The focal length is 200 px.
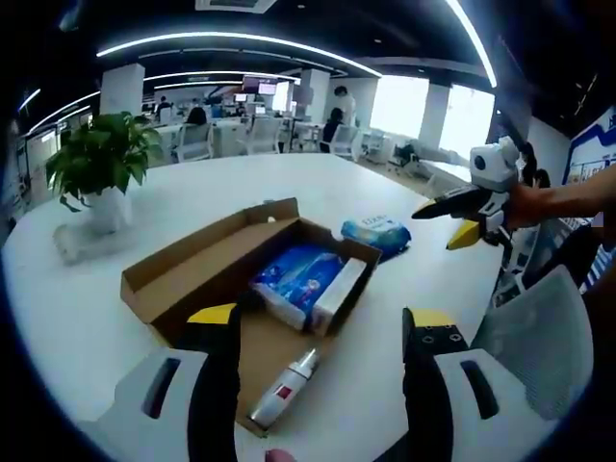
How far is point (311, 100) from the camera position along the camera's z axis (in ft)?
11.40

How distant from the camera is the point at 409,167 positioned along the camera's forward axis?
440.1 centimetres

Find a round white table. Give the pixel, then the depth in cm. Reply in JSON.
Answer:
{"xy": [221, 188], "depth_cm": 63.1}

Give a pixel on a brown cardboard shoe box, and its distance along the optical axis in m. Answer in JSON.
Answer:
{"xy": [241, 265], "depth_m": 0.253}

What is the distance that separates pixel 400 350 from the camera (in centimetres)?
24.0

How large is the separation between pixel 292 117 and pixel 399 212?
11.736ft

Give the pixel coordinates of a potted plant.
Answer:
(99,164)

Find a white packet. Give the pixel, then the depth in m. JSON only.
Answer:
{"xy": [339, 294], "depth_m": 0.254}

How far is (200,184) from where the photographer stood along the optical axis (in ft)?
2.10

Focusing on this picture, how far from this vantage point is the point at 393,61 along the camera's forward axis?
12.056 ft

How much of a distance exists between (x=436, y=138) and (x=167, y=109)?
6900 millimetres

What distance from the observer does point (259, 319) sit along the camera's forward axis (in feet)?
0.86

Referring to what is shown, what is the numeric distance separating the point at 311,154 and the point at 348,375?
47.05 inches

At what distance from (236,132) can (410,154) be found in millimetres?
3830

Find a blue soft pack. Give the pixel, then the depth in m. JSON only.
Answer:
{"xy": [300, 272], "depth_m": 0.282}

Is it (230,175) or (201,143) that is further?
(201,143)

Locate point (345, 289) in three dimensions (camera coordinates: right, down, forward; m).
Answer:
(0.038, 0.088, 0.262)

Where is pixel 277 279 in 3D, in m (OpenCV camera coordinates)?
(-0.053, 0.077, 0.268)

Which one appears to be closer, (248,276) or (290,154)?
(248,276)

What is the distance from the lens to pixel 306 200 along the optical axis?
629 mm

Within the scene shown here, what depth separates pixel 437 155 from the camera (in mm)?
4031

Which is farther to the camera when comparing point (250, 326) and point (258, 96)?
point (258, 96)

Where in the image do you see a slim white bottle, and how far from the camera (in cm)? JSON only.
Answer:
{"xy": [286, 388], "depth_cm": 16.2}
